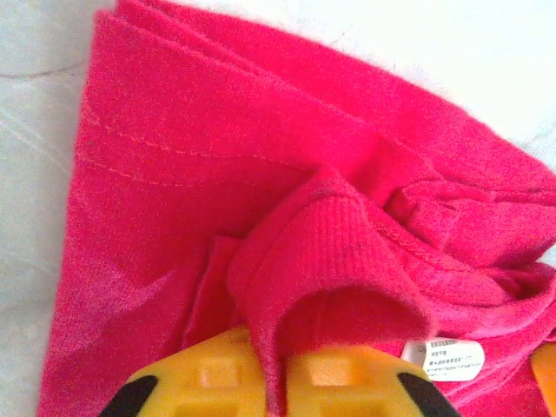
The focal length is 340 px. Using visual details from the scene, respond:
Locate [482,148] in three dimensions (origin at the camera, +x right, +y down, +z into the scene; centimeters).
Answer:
(6.9, -2.0, 11.2)

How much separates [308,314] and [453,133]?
72mm

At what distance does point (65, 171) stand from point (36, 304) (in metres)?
0.03

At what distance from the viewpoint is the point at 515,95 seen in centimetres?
11.5

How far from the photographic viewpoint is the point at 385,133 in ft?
0.31

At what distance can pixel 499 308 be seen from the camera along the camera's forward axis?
0.11 meters

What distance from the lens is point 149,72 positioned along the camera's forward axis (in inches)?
2.50

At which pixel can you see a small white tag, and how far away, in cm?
(443, 359), 10.3 cm

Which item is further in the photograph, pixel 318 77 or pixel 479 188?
pixel 479 188

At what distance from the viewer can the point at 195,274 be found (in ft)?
0.27

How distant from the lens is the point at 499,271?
4.88 inches

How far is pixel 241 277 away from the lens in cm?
7.7

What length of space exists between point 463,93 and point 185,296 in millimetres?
99

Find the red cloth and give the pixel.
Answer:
(276,347)

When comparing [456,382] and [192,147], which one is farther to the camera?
[456,382]

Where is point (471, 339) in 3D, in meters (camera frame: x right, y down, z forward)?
(0.065, 0.043, 0.111)

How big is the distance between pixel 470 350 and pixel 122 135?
11.7 centimetres

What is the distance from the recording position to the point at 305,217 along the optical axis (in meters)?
0.07
